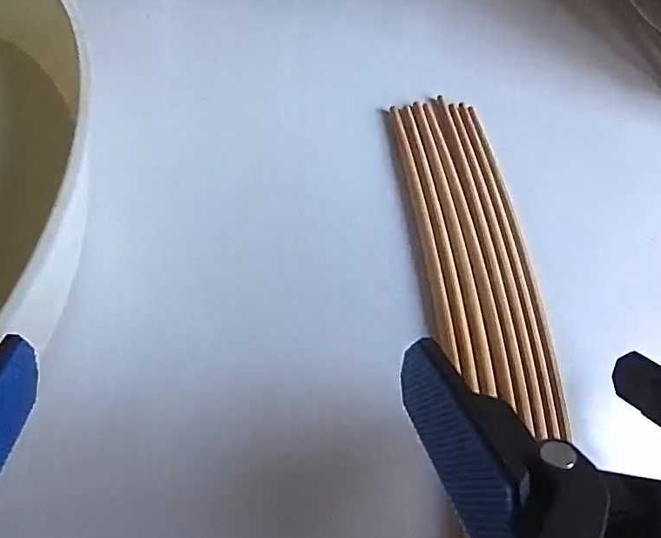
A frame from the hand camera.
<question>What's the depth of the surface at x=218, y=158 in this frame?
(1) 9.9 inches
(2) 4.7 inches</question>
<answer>1</answer>
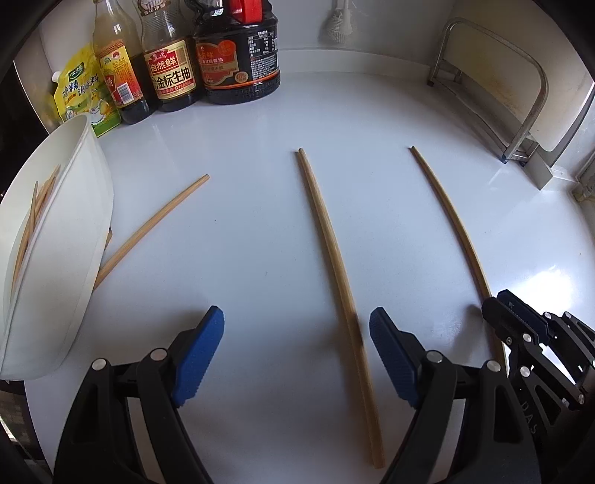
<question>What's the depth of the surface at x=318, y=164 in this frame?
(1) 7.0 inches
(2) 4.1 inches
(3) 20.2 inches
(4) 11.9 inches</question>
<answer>1</answer>
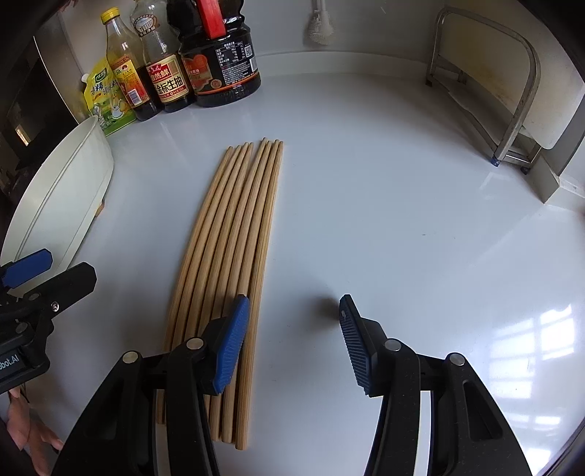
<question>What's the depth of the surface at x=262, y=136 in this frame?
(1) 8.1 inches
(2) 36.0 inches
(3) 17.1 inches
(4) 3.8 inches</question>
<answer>1</answer>
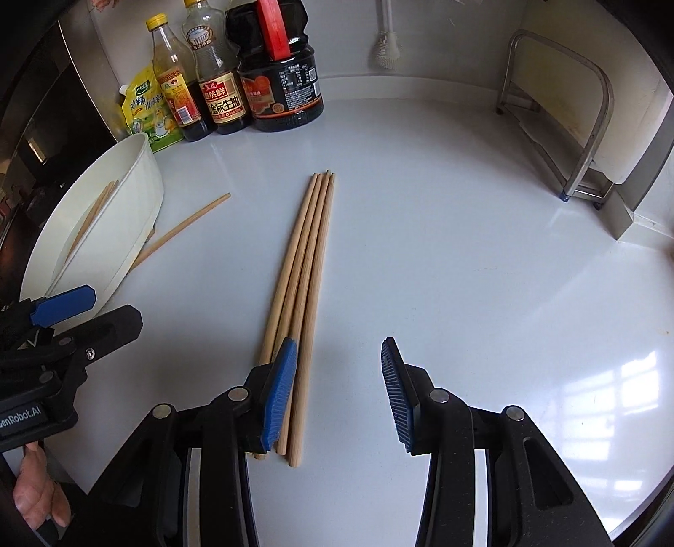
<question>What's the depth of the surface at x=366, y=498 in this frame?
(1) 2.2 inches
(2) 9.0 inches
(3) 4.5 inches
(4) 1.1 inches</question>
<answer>3</answer>
